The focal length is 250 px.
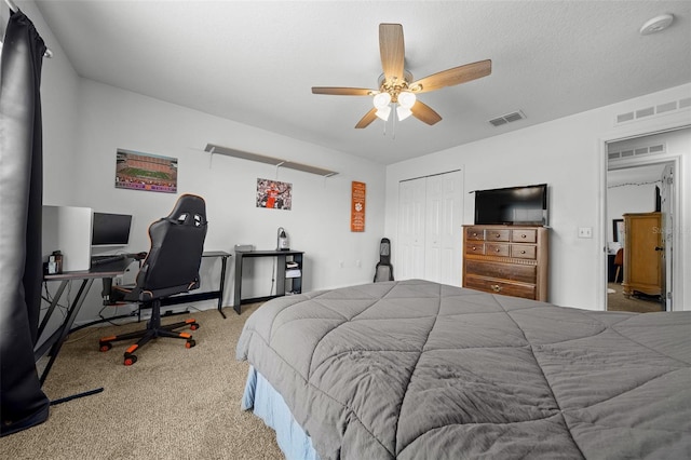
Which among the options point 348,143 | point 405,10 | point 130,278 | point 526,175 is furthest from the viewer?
point 348,143

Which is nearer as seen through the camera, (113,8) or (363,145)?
(113,8)

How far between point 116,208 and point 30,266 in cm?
159

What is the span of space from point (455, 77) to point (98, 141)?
3605 mm

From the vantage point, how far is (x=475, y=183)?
3979 mm

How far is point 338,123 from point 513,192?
2.60m

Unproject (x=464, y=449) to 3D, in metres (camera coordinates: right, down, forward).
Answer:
(0.23, 0.43, 0.49)

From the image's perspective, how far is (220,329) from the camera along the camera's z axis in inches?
104

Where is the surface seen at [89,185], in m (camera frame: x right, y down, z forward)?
(-2.74, -0.48, 2.67)

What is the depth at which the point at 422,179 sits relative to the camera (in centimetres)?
476

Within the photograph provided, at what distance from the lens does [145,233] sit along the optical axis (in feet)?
9.70

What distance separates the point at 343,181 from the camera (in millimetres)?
4730

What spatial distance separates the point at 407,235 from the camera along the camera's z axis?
16.4 feet

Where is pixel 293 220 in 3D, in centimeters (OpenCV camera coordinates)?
(-86, -15, 411)

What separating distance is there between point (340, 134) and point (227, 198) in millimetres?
1911

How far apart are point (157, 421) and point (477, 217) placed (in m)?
4.05

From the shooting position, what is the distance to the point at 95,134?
2699 millimetres

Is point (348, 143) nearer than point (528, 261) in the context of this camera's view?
No

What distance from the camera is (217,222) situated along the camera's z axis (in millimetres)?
3406

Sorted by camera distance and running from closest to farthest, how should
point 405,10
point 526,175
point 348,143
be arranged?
point 405,10 → point 526,175 → point 348,143

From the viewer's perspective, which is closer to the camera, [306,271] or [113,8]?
[113,8]

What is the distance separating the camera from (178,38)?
79.4 inches

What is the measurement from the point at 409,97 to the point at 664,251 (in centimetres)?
423
